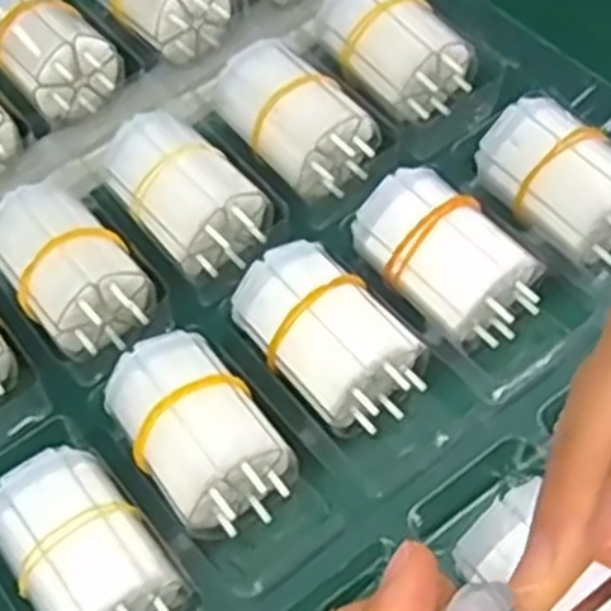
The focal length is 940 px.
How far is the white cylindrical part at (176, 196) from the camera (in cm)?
34.7
